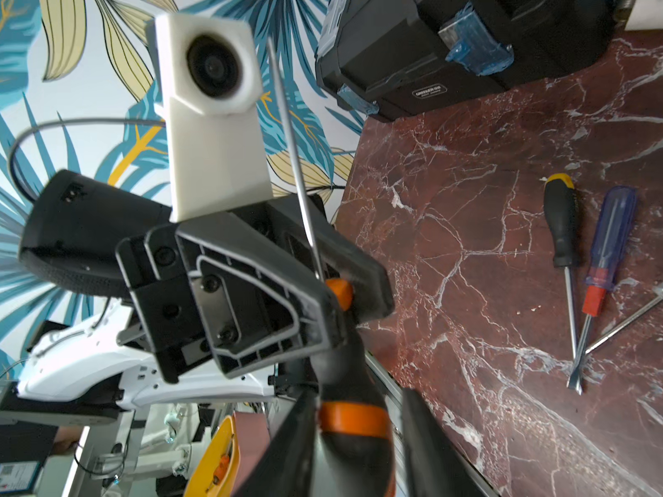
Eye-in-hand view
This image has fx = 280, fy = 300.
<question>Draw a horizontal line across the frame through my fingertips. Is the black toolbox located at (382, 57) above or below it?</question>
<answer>above</answer>
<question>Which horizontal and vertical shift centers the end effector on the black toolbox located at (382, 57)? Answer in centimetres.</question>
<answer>right by 3.3, then up by 12.9</answer>
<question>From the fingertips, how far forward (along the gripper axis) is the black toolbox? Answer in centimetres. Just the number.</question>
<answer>37.0</answer>
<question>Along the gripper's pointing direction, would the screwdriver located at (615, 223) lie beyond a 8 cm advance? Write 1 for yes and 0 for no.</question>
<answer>1</answer>
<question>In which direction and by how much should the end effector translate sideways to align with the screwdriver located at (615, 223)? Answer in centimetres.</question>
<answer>right by 21.5</answer>
